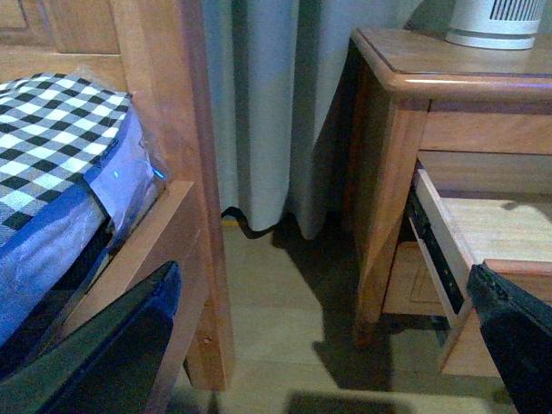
Depth-wise, along the approach, the drawer near 499,210 lies in front of the fingers by 28.6 centimeters.
With respect to the fingers, the drawer near 499,210 is located on the right.
